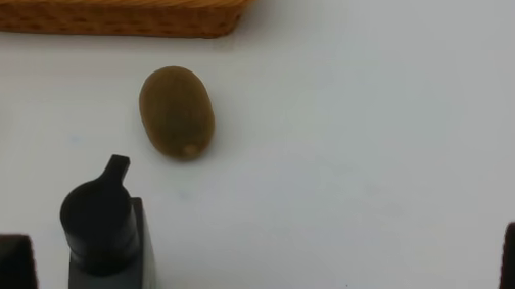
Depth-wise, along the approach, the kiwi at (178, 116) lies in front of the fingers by 12.1 inches.
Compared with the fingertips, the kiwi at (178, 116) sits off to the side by 2.1 inches left.
